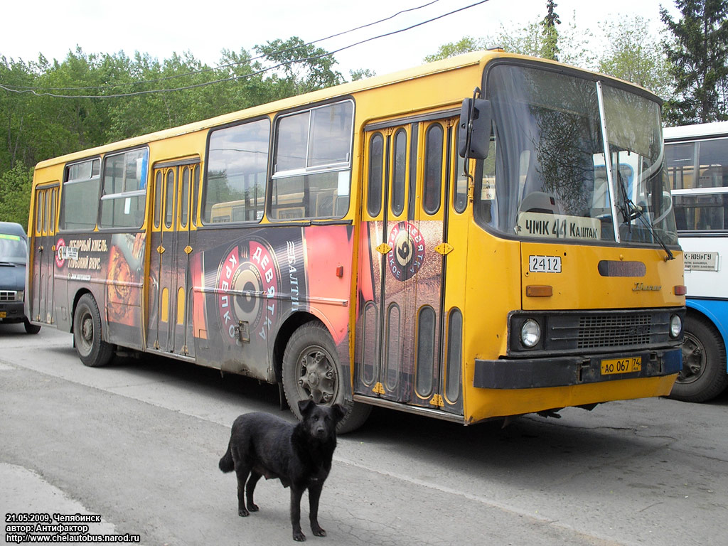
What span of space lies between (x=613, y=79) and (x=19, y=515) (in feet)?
18.4

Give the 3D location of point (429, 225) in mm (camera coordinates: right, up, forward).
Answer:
(523, 381, 5949)

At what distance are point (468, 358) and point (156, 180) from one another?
19.4 ft

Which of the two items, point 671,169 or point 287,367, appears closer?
point 287,367

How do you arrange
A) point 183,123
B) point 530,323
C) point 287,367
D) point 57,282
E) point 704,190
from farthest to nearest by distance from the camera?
point 183,123 → point 57,282 → point 704,190 → point 287,367 → point 530,323

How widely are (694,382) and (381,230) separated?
197 inches

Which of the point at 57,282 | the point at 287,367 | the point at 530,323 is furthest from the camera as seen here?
the point at 57,282

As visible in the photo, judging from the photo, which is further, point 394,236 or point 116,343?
point 116,343

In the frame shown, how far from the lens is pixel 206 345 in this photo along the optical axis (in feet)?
28.5

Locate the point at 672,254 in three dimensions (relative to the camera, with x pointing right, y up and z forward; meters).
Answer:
(2.67, 0.16, 6.48)

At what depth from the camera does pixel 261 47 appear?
5119 centimetres

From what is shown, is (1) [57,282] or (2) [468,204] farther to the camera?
(1) [57,282]

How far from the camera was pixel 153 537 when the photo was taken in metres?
4.41

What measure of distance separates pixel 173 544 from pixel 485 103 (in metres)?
3.56

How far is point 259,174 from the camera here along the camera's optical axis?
315 inches

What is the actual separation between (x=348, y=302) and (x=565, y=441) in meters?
2.45

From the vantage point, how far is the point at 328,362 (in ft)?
22.9

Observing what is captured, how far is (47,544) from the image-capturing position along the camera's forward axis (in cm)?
440

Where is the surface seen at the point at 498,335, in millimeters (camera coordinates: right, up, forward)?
(964, -448, 5387)

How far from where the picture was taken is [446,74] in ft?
19.3

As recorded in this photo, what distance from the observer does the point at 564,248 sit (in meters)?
5.62

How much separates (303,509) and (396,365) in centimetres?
157

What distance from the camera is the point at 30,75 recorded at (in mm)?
54812
